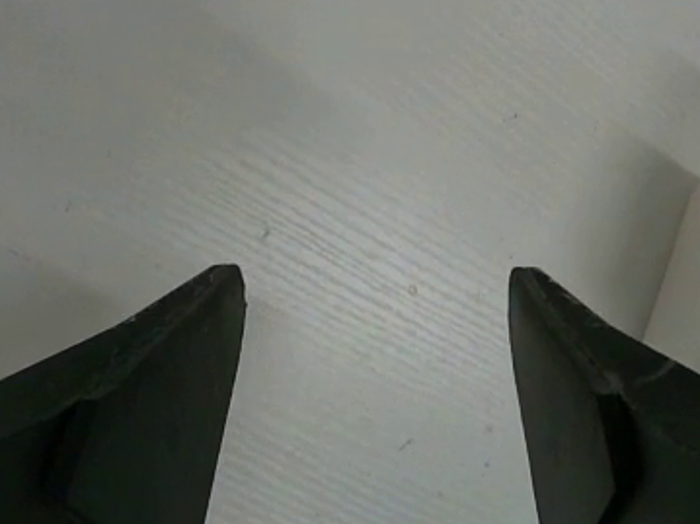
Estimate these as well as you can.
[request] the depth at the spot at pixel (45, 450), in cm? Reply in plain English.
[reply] The camera sees the spot at pixel (45, 450) at a depth of 7cm.
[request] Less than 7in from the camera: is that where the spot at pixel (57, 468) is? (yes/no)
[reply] Yes
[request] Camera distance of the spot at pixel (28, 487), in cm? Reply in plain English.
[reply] The spot at pixel (28, 487) has a depth from the camera of 7cm.
